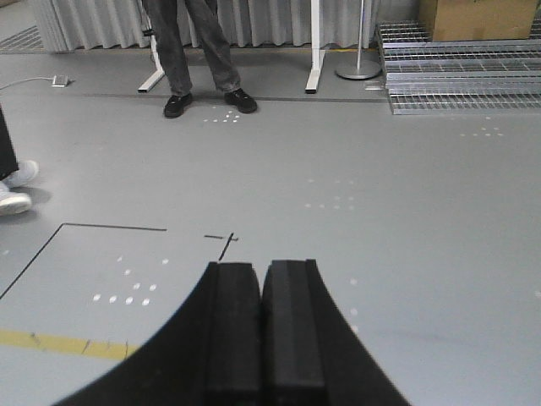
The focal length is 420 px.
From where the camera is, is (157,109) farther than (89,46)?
No

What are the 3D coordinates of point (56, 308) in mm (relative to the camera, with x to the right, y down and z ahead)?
(-603, 366, 1240)

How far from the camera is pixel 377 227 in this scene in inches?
55.54

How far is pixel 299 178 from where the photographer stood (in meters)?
1.677

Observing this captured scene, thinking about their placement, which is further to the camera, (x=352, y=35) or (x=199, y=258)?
(x=352, y=35)

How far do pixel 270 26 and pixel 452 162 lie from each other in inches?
67.79

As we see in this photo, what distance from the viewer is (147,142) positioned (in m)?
2.029

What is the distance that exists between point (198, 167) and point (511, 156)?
1282 millimetres

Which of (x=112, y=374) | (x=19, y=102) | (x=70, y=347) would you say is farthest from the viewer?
(x=19, y=102)

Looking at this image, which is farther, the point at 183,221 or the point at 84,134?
the point at 84,134

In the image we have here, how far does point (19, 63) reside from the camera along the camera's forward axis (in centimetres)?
319.0

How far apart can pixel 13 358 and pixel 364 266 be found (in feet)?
3.319

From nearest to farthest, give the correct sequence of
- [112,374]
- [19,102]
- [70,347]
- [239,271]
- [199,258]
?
[112,374], [239,271], [70,347], [199,258], [19,102]

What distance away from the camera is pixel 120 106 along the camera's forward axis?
2.391m

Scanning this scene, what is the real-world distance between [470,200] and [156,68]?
215.2 cm

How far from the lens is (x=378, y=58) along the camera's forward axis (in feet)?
8.703

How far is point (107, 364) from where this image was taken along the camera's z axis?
108.0cm

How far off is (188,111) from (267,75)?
612mm

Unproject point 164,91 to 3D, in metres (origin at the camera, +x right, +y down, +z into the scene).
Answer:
(-0.583, -0.561, 2.529)

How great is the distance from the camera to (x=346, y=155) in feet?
5.888

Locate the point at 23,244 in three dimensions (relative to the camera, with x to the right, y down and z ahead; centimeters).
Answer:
(-84.3, 21.2, 149.2)

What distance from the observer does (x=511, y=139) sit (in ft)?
5.877

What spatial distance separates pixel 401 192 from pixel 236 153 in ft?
2.405
